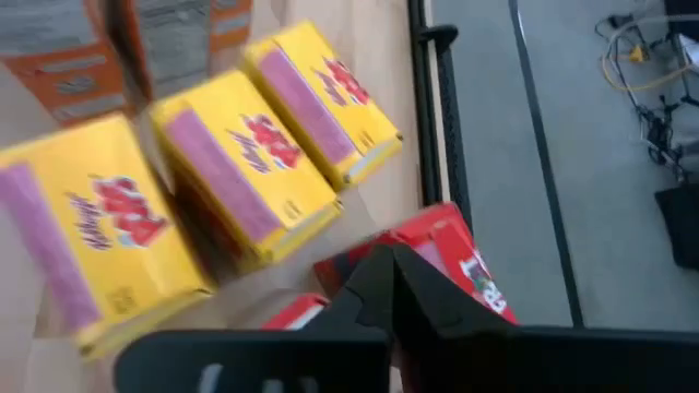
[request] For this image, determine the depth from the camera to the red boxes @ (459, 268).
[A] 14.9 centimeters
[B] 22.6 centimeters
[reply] [A] 14.9 centimeters
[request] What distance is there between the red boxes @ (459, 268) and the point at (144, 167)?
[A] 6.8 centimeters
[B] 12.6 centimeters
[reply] [B] 12.6 centimeters
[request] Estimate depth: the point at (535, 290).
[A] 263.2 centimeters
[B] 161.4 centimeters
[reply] [B] 161.4 centimeters
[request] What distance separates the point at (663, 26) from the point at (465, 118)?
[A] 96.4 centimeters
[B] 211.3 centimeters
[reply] [B] 211.3 centimeters
